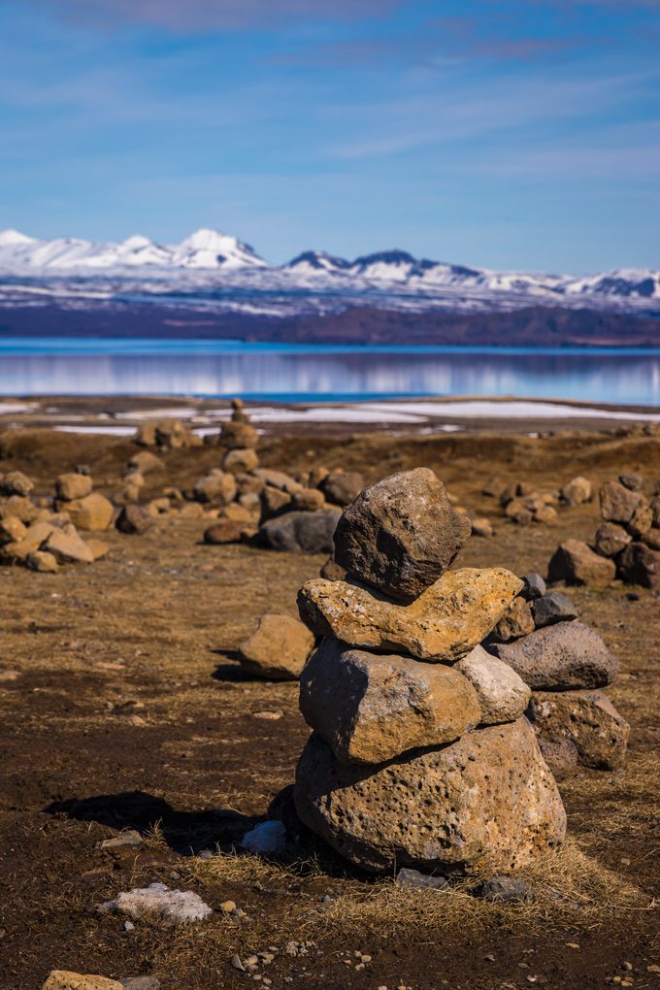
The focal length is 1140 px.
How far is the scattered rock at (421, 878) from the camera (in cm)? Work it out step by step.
Edges: (396, 876), (448, 884)
True size ≈ 35.2 cm
Apparent size = √((448 - 396)² + (884 - 876)²) = 53 px
Depth = focal length · true size / apparent size = 1140 · 35.2 / 53 = 757.1 cm
